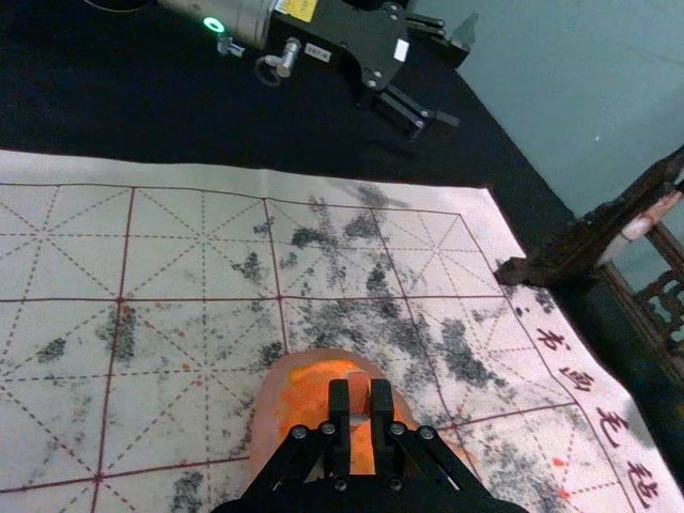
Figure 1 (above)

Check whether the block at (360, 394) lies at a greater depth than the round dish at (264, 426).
No
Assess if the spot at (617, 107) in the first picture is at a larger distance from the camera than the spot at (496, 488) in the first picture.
Yes
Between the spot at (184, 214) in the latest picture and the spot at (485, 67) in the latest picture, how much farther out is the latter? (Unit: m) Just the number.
0.320
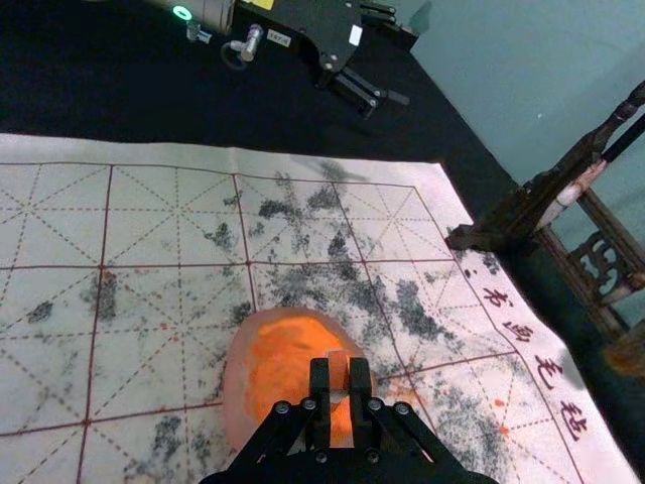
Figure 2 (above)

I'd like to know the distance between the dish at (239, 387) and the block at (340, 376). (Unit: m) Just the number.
0.092
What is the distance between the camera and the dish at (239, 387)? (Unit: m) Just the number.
0.223
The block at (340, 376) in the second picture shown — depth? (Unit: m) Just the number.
0.154
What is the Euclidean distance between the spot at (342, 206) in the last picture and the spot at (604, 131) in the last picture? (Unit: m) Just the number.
0.215
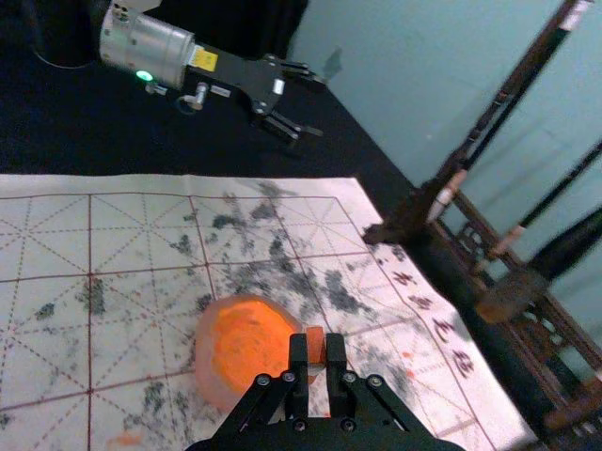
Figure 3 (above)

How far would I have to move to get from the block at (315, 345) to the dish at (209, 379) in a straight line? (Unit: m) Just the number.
0.144
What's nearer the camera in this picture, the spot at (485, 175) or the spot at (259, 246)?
spot at (259, 246)
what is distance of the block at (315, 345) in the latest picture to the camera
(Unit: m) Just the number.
0.155
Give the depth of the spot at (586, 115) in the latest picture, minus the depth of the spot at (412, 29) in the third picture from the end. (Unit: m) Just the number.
0.073
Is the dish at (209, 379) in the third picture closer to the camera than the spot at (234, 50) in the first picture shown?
Yes
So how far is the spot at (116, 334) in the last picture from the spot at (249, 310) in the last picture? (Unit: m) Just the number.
0.104
